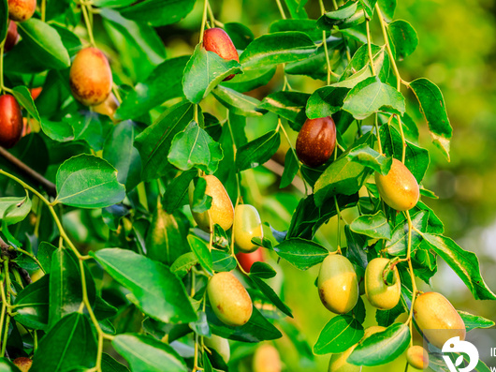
### Is it the dark brown jujube fruit at (6,122) or the green unripe fruit at (437,319) that's farther from the camera?
A. the green unripe fruit B. the dark brown jujube fruit
B

### Which is larger in absolute terms, the green unripe fruit at (437,319) or the green leaf at (149,284)?
A. the green leaf B. the green unripe fruit
A

### Is the green unripe fruit at (437,319) more than 30mm in width?
A. Yes B. No
B

